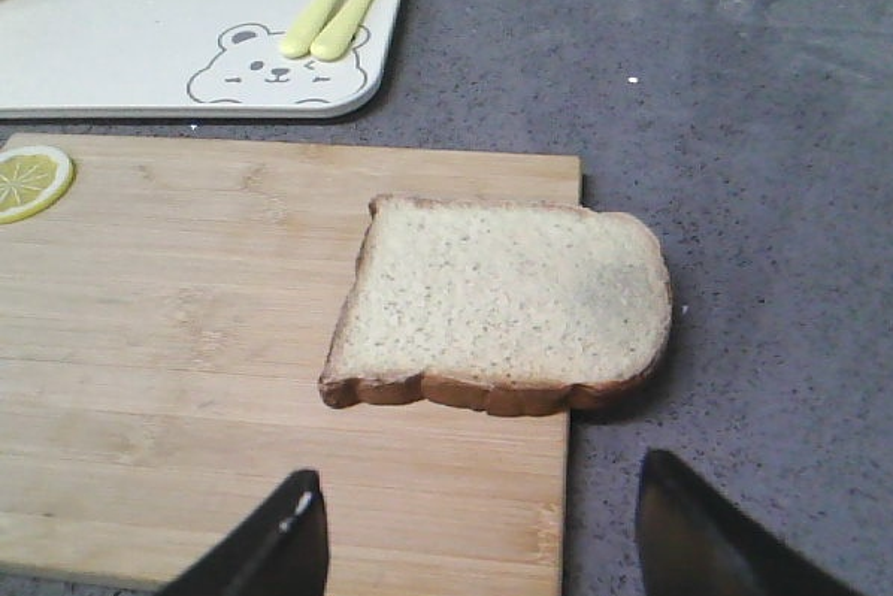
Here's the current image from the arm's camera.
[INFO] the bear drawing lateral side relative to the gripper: Left.
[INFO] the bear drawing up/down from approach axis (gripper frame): Up: 55 mm.
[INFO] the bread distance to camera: 310 mm.
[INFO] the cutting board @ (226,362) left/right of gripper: Left.
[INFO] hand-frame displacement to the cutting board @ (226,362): Left: 112 mm / down: 61 mm / forward: 194 mm.
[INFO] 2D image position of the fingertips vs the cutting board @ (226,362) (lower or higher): Lower.
